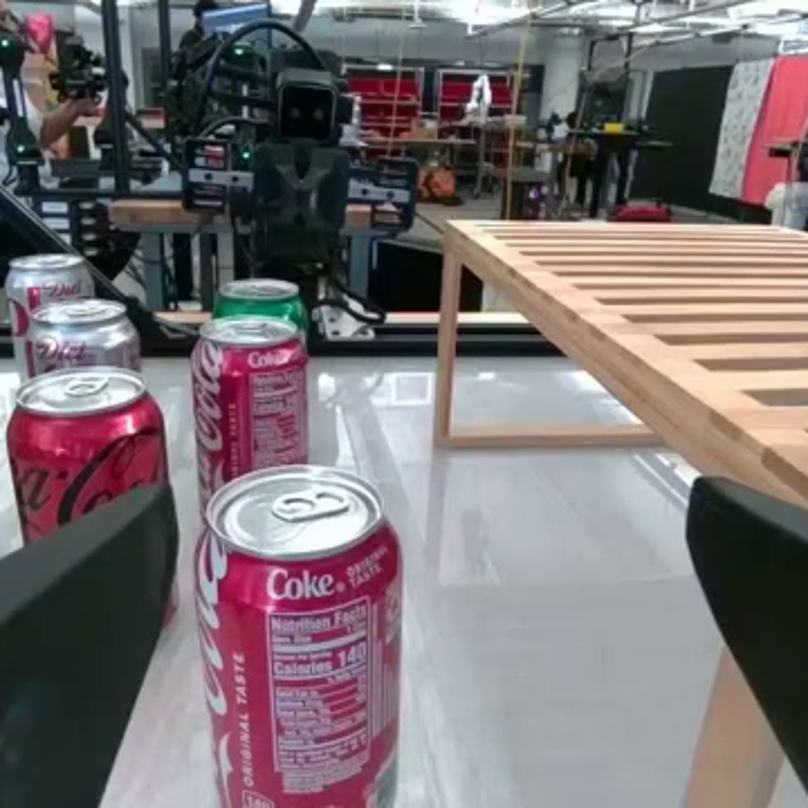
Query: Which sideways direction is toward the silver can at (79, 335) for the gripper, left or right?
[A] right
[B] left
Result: B
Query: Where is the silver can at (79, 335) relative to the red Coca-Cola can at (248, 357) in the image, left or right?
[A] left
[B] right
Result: A
